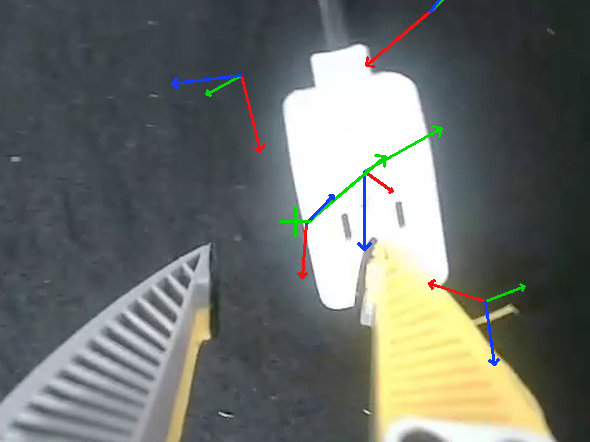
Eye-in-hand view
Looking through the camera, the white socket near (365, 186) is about 0.134 meters away.
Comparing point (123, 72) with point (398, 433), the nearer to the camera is point (398, 433).
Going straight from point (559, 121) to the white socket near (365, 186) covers 0.051 meters.
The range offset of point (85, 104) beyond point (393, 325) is 0.034 meters.
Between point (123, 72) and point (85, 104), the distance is 0.012 meters.
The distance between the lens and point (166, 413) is 0.092 meters.
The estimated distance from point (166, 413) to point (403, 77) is 0.089 meters.
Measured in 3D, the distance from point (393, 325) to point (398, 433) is 0.027 meters.
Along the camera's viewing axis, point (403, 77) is 0.134 meters out.
